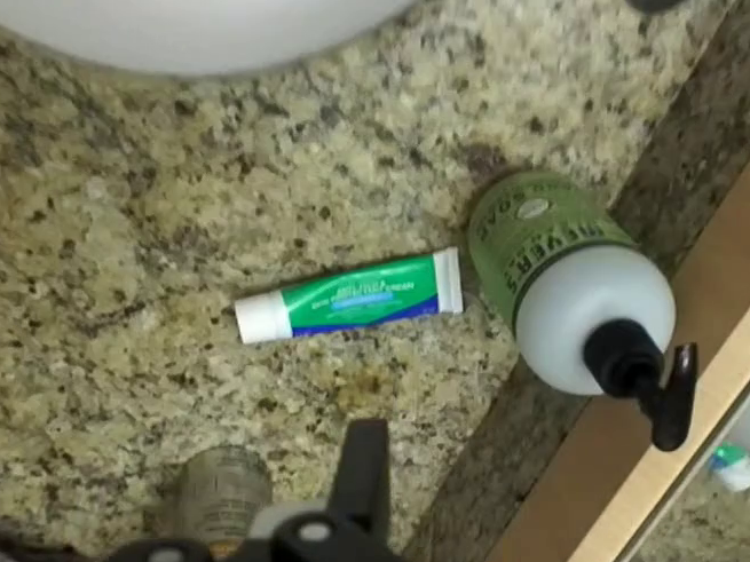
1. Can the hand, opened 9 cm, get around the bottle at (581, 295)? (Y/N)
Y.
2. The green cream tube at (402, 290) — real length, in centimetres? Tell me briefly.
Maybe 11.6 cm.
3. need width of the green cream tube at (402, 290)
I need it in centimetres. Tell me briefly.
I'd estimate 3.0 cm.
